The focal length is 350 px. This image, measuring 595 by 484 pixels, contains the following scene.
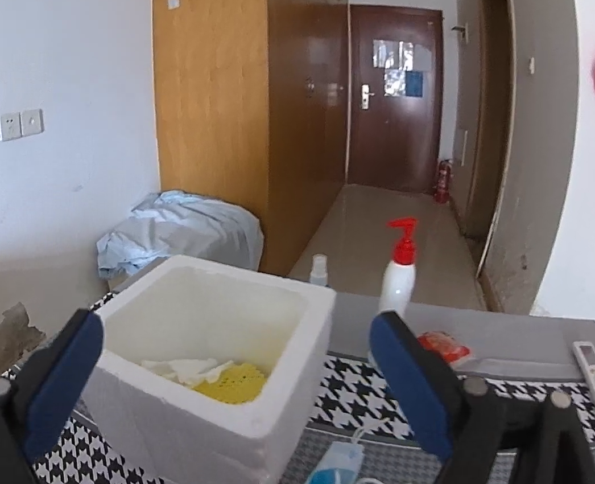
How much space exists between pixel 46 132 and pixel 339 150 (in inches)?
107.86

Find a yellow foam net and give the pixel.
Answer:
[235, 381]

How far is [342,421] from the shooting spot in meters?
0.363

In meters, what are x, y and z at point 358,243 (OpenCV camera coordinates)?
(0.451, 0.018, 2.568)

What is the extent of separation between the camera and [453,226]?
293.2 centimetres

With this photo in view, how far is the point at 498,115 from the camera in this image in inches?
88.42

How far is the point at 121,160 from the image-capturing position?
1360mm

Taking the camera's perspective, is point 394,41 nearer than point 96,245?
No

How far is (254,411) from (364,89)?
3798mm

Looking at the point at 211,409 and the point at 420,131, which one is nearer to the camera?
the point at 211,409

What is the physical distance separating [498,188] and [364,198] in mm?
1551

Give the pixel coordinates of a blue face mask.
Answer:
[341,466]

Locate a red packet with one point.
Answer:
(443, 347)

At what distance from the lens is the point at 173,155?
5.198 feet

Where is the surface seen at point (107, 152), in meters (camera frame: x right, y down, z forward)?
(-0.783, -0.368, 1.260)

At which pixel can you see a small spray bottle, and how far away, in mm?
[319, 270], 457 mm

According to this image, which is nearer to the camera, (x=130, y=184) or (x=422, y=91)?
(x=130, y=184)

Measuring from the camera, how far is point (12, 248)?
89.4cm

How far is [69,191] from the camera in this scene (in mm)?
1104

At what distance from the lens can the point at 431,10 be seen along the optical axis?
2.907 meters

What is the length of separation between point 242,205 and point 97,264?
0.710 meters
